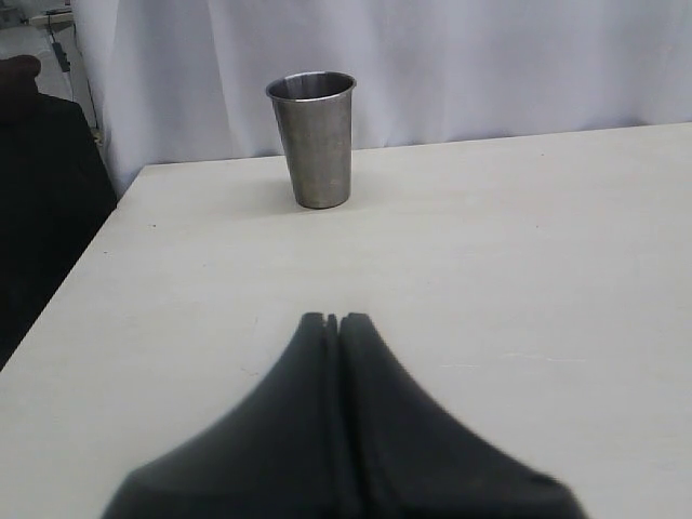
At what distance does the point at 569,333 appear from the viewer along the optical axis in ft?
1.246

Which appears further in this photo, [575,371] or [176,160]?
[176,160]

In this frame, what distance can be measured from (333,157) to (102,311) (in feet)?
0.827

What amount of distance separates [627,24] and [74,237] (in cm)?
64.9

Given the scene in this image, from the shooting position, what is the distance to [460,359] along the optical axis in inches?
14.49

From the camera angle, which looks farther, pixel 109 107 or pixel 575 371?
pixel 109 107

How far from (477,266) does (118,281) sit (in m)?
0.319

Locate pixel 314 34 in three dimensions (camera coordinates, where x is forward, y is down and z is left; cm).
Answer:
(59.8, -22.5, 3.3)

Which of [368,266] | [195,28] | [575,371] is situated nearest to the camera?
[575,371]

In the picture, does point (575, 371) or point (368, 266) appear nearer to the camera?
point (575, 371)

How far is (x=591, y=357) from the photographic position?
360mm

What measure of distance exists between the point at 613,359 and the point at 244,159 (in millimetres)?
487

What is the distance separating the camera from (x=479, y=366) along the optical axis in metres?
0.361

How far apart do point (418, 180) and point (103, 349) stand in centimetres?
36.2

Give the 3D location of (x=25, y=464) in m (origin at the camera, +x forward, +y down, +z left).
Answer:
(0.327, 0.139, 0.194)

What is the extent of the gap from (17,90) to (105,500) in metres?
0.379

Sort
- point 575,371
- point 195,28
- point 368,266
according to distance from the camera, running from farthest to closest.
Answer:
point 195,28 > point 368,266 > point 575,371

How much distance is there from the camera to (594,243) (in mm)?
469

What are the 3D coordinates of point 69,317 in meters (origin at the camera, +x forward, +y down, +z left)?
(0.445, 0.068, 0.227)

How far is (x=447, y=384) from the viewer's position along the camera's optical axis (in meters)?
0.350

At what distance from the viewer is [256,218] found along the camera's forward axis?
55.8cm

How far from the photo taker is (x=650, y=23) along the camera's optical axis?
60.7 cm

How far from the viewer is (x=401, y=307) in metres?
0.419
